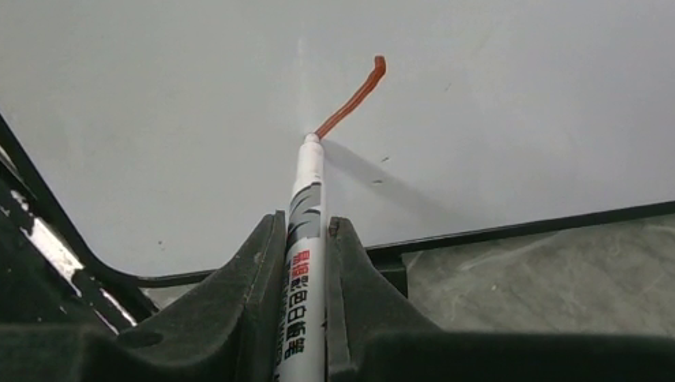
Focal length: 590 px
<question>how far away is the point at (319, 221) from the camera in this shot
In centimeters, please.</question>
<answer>14.3 cm</answer>
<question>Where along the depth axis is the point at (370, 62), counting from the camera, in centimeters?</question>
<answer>16.5 cm</answer>
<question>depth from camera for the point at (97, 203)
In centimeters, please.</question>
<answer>20.4 cm</answer>
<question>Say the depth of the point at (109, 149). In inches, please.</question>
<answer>7.4 in</answer>
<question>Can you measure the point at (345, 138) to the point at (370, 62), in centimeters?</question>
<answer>2.9 cm</answer>
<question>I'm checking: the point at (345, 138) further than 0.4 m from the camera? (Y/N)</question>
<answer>N</answer>
